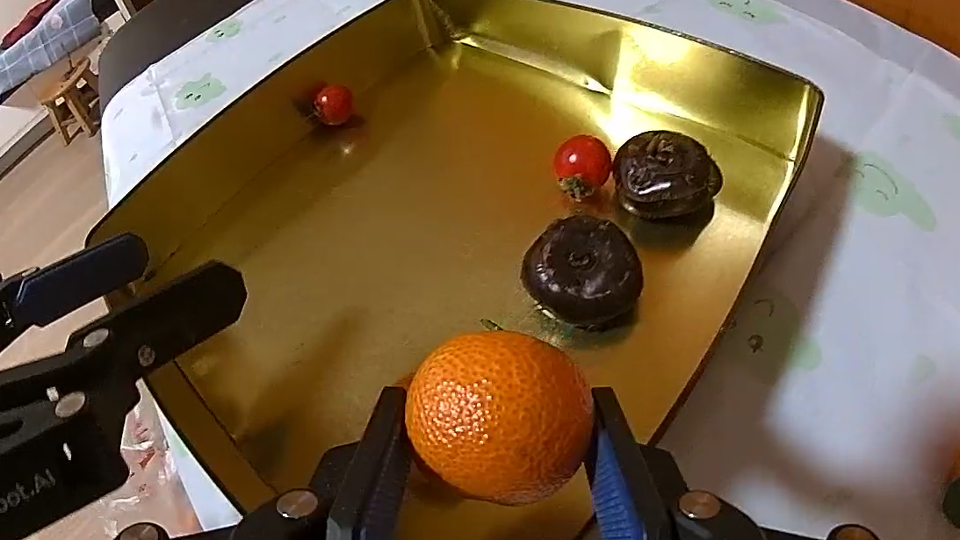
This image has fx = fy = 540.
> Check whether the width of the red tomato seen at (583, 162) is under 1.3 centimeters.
No.
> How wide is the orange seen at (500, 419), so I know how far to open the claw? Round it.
4 centimeters.
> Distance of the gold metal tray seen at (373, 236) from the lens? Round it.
26 centimeters.
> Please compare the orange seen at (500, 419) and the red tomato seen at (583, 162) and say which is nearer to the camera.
The orange.
